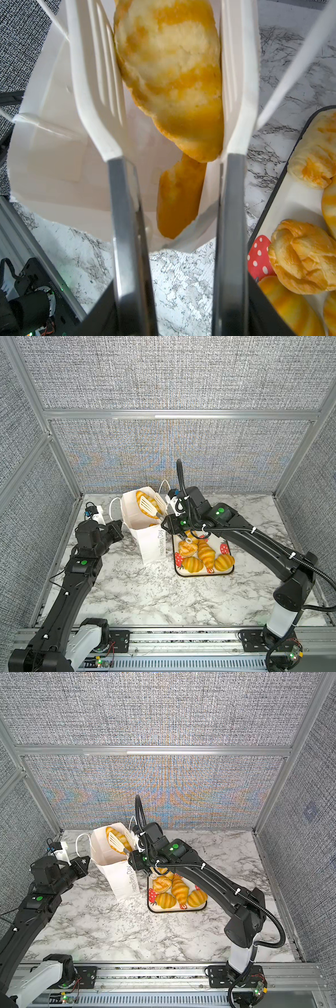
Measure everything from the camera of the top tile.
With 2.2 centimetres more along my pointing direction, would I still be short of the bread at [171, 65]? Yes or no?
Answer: Yes.
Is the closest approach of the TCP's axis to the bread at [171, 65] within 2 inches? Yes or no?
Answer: No.
